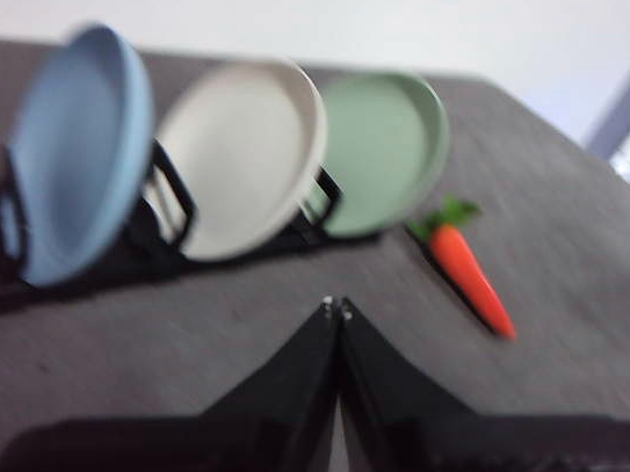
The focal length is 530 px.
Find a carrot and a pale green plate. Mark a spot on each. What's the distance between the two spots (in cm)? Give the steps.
Carrot: pixel (437, 231), depth: about 59.3 cm
Pale green plate: pixel (389, 133), depth: about 58.0 cm
Offset in the image plane: about 12.2 cm
Depth offset = 59.3 - 58.0 = 1.3 cm
Total distance = sqrt(offset in the image plane^2 + depth offset^2) = sqrt(12.2^2 + 1.3^2) = 12.3 cm
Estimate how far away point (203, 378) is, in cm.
40.1
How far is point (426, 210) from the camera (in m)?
0.680
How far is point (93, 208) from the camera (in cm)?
38.6
